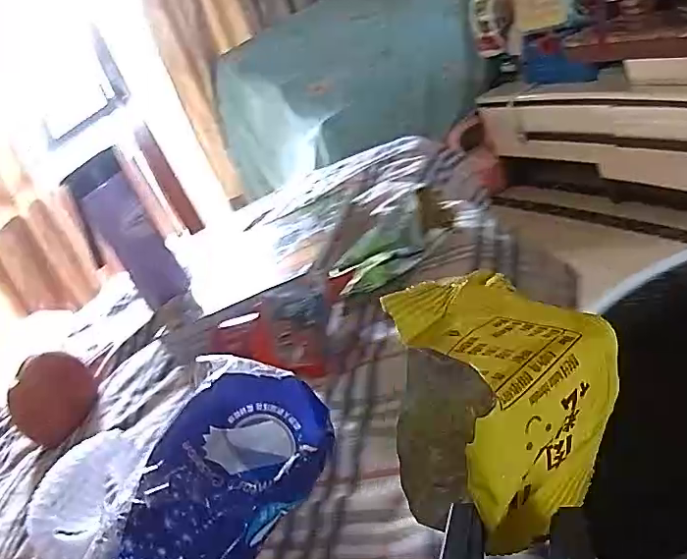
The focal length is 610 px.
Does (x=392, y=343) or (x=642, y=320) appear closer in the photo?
(x=642, y=320)

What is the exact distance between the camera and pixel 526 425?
0.108 meters

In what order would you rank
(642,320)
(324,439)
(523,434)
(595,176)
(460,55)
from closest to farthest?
1. (523,434)
2. (324,439)
3. (642,320)
4. (595,176)
5. (460,55)

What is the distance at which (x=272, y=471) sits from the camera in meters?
0.166

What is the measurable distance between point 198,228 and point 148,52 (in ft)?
2.753

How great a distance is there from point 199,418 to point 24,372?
426 millimetres

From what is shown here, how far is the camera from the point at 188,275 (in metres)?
0.678

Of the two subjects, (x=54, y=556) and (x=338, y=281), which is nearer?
(x=54, y=556)

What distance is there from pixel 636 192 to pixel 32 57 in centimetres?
342.9

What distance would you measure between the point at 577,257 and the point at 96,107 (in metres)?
3.325

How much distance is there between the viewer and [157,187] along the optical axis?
2.716m

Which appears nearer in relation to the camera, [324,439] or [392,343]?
[324,439]

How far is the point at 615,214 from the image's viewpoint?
54.03 inches

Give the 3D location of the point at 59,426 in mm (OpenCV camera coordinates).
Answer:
(-269, 120, 504)

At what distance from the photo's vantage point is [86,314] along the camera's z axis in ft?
2.877

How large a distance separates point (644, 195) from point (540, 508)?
1408 mm

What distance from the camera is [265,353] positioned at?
382mm

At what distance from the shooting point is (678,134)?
1.097 meters

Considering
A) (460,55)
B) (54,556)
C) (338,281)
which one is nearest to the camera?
(54,556)

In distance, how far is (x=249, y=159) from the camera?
2391 mm

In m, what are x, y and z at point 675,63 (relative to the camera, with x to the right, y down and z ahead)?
(0.649, -0.476, 1.062)

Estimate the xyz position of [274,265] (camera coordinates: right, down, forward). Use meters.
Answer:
(-0.058, -0.012, 0.501)

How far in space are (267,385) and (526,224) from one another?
4.891ft
